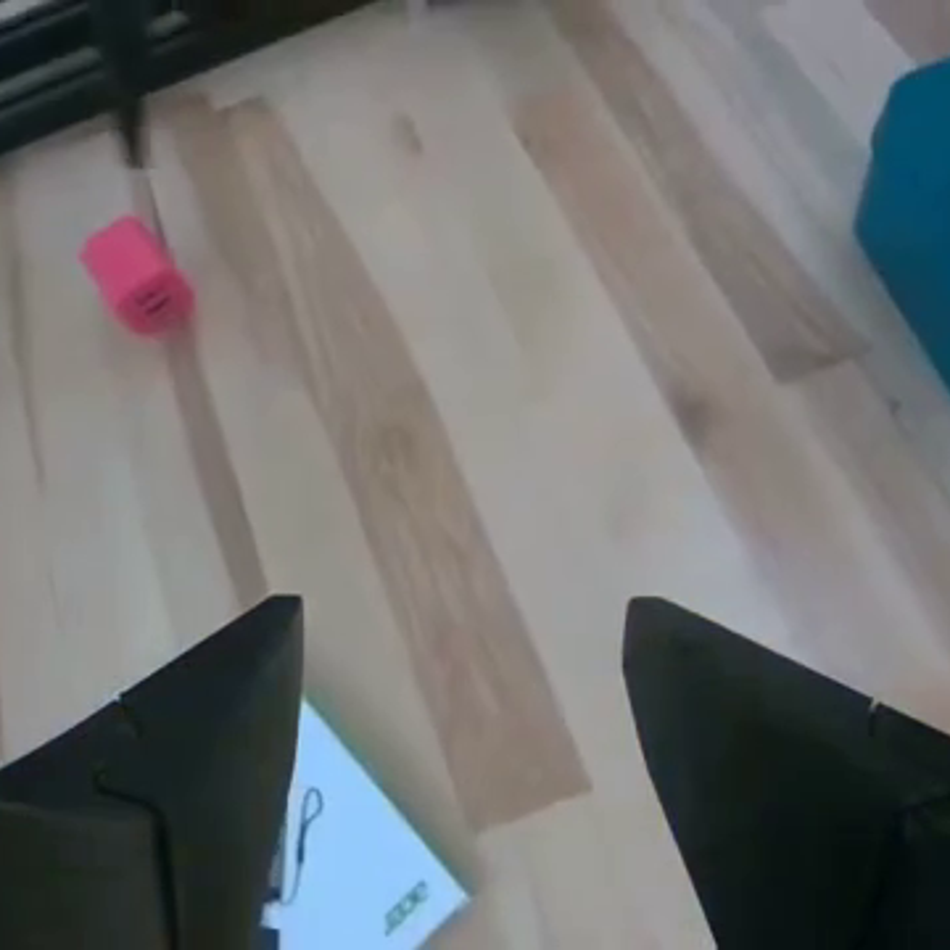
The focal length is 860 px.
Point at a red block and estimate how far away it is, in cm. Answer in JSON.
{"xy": [138, 275], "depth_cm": 37.8}
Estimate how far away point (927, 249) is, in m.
0.309
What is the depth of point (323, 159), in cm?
42.8
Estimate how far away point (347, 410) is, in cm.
37.3
